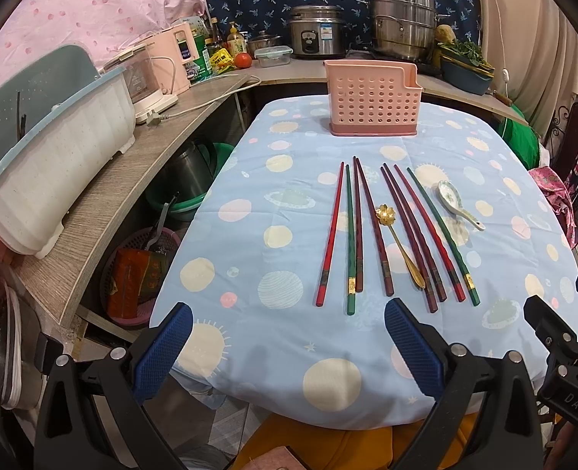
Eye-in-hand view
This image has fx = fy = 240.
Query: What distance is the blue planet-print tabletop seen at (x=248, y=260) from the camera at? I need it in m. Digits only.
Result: 0.275
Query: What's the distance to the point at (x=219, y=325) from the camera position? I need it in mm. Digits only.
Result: 228
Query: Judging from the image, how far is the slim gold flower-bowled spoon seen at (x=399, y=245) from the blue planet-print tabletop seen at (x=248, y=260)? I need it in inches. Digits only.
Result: 7.2
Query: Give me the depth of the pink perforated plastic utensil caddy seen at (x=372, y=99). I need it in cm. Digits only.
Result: 36.2
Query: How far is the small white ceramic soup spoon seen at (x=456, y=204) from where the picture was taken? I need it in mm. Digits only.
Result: 283
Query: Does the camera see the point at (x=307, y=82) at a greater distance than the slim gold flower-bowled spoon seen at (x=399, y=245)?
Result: yes
